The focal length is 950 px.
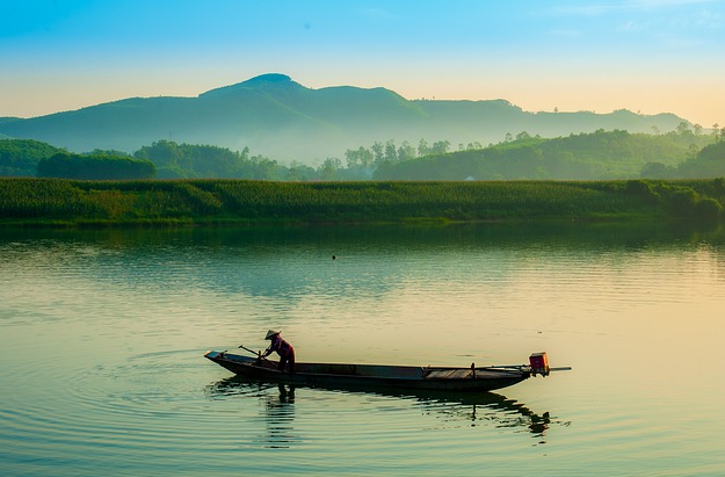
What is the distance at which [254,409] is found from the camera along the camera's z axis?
98.3 feet

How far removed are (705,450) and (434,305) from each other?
24.1 meters

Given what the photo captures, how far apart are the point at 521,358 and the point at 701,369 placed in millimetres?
6625

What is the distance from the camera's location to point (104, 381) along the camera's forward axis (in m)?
32.9

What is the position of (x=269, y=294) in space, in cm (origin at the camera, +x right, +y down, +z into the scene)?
(-521, 312, 5316)

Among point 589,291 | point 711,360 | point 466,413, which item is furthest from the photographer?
point 589,291

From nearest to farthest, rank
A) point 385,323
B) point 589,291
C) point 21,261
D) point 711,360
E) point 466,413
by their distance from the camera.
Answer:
1. point 466,413
2. point 711,360
3. point 385,323
4. point 589,291
5. point 21,261

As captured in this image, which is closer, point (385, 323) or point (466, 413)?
point (466, 413)

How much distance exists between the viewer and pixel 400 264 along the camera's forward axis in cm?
6994

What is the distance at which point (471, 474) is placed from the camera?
943 inches

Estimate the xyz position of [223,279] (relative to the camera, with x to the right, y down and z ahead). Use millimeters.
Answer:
(-8801, 2568, 59905)

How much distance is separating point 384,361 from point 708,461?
13739 millimetres

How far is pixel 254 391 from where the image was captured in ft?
106

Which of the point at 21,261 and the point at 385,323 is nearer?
the point at 385,323

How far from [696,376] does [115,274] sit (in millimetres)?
39781

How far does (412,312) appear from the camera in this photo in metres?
46.8

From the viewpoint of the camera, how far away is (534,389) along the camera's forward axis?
32.7 meters

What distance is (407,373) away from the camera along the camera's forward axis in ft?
103

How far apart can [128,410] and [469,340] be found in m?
15.7

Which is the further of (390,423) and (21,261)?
(21,261)

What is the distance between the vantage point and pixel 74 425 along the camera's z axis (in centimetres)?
2784

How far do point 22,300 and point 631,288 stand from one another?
114ft

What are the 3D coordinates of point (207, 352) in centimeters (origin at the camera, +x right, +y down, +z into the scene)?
(-608, 445, 3706)
